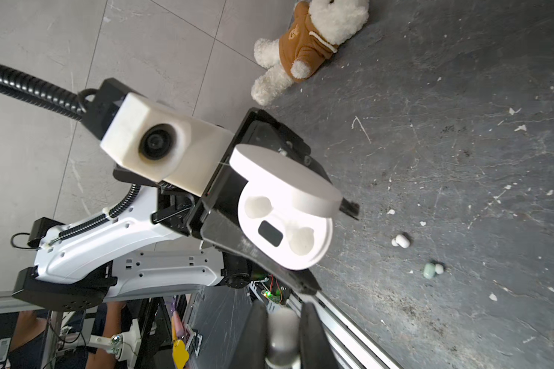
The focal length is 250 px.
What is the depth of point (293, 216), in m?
0.134
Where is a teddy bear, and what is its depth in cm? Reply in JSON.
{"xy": [330, 18], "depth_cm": 50.9}
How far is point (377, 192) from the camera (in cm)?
45.4
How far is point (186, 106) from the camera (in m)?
0.728
